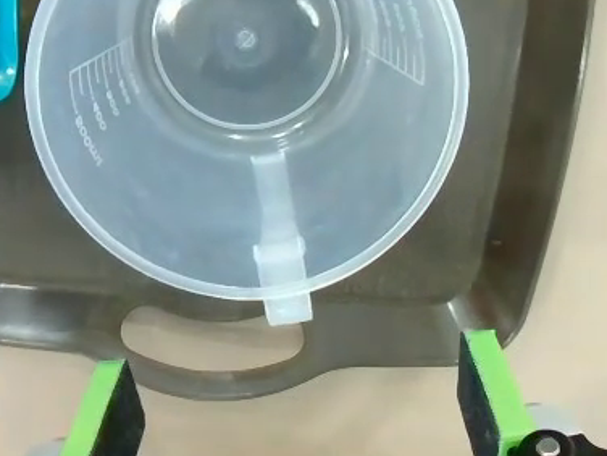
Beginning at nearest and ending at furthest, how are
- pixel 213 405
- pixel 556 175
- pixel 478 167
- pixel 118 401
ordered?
pixel 118 401, pixel 556 175, pixel 478 167, pixel 213 405

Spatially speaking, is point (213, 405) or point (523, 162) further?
point (213, 405)

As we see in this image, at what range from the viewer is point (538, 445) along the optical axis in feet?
0.32

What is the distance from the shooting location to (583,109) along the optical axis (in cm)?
25.2

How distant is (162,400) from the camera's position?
0.30 m

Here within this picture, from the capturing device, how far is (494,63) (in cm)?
23.4

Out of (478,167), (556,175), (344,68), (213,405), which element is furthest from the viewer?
(213,405)

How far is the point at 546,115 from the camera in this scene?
23.0cm

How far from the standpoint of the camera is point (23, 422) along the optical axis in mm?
301

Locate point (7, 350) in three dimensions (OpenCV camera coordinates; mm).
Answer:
(-155, 67, 278)

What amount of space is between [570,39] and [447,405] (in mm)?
206

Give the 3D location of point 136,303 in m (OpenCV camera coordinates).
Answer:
(-0.078, 0.036, 0.266)

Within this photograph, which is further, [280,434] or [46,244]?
[280,434]

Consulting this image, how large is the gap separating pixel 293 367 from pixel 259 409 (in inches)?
2.42

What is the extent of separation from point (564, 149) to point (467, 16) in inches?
2.65

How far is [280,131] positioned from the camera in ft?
0.70

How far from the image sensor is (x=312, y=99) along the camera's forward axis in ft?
0.69

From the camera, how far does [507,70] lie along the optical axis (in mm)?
236

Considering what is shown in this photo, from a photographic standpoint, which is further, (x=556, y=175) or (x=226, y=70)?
(x=556, y=175)

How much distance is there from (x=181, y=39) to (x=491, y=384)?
15.7cm

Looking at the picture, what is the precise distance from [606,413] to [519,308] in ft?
0.51

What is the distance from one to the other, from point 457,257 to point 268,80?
12.6 centimetres

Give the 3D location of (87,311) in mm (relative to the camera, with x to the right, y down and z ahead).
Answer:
(-100, 40, 259)
